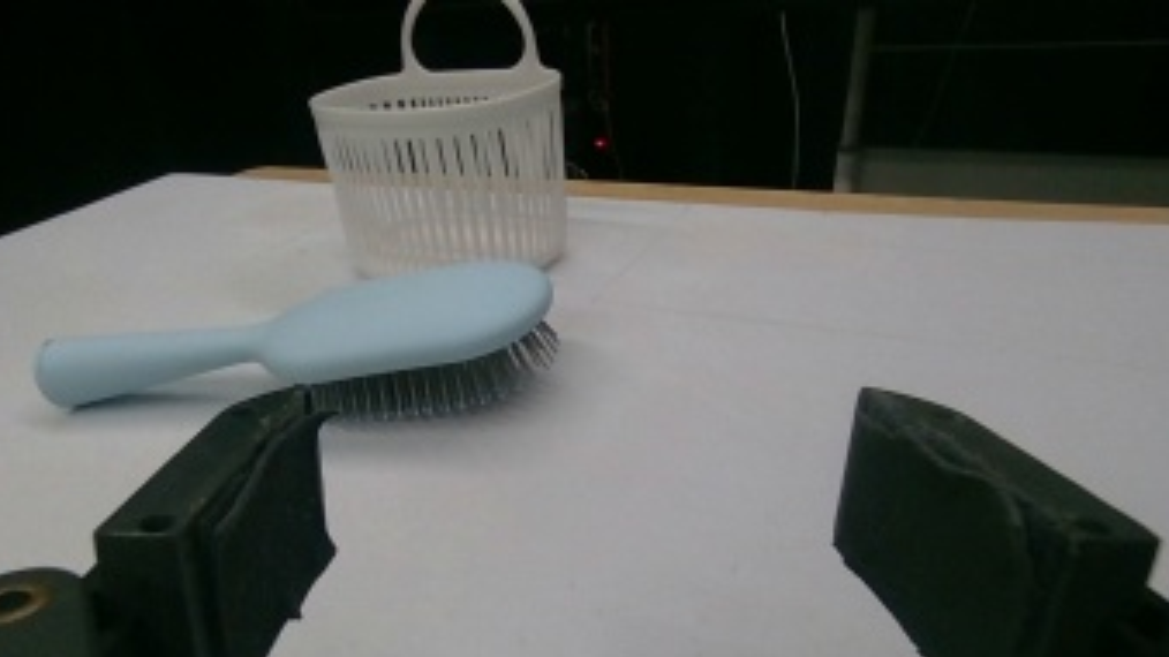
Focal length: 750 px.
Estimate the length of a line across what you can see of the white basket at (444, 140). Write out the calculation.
Actual size ~ 12.1 cm
Opposite edges: (321, 142), (563, 128)
Size in pixels = sqrt((563 - 321)**2 + (142 - 128)**2) = 242 px
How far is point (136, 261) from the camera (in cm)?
49.5
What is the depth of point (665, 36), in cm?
159.9
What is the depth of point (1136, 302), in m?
0.299
